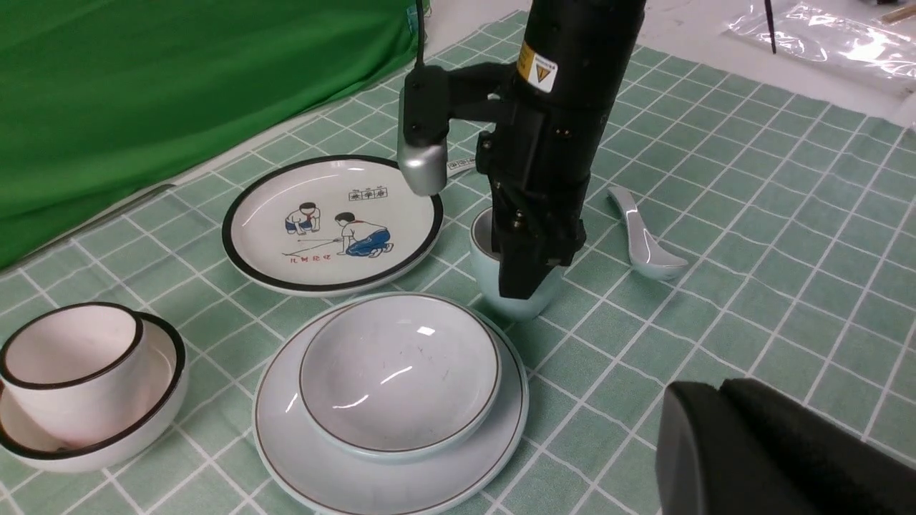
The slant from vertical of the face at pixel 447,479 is 75°.
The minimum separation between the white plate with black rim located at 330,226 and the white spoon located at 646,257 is 15.5 cm.
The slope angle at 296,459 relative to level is 21°.
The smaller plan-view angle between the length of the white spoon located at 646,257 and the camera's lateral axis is 74°.
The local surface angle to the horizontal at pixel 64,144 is 86°.
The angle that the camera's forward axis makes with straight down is 48°.
